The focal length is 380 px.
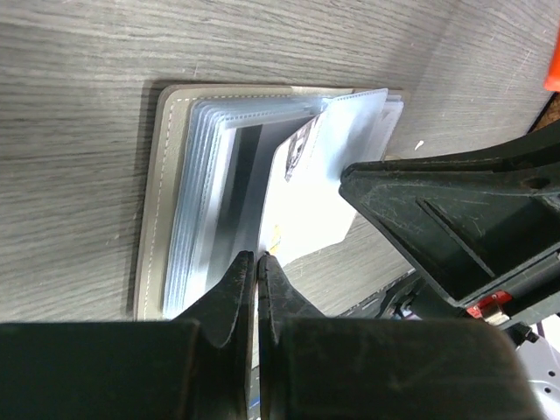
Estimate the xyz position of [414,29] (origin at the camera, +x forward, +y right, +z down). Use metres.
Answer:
(0.188, 0.065, -0.088)

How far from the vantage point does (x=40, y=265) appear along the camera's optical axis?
0.372ft

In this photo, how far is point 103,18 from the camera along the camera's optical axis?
0.291 feet

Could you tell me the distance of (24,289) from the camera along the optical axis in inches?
4.49

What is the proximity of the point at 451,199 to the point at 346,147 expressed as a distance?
0.176 ft

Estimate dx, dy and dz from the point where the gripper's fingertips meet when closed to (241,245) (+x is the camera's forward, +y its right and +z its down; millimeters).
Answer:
(12, -6, -4)

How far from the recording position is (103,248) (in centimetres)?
12.7

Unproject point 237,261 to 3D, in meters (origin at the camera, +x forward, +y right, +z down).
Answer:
(0.127, -0.014, 0.017)

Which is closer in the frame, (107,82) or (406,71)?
(107,82)

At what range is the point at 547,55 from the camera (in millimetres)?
382

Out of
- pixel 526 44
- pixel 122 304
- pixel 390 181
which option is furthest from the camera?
pixel 526 44

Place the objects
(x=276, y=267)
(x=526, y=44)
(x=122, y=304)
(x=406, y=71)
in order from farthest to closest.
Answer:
(x=526, y=44) > (x=406, y=71) > (x=122, y=304) > (x=276, y=267)

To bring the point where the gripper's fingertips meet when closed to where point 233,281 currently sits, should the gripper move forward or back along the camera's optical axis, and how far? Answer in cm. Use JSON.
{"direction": "back", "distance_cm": 4.3}

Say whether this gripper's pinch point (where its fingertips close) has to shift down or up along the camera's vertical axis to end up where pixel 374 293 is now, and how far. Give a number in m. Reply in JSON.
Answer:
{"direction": "down", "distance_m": 0.077}

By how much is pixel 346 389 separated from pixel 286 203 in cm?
14.2

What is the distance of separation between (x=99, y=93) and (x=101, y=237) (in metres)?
0.050

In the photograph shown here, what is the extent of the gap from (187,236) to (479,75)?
0.847 ft

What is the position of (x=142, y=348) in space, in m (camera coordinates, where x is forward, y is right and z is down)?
(0.031, -0.012, 0.012)

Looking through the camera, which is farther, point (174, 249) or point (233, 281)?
point (174, 249)

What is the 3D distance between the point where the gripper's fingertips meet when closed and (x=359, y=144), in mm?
87

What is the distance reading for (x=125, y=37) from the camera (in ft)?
0.310

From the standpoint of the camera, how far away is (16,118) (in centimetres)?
8.7

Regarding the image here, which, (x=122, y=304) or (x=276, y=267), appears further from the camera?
(x=122, y=304)

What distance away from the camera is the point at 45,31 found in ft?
0.267

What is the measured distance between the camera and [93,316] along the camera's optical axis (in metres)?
0.142

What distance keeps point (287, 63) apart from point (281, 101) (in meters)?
0.014

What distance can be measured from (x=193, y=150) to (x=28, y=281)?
0.217ft
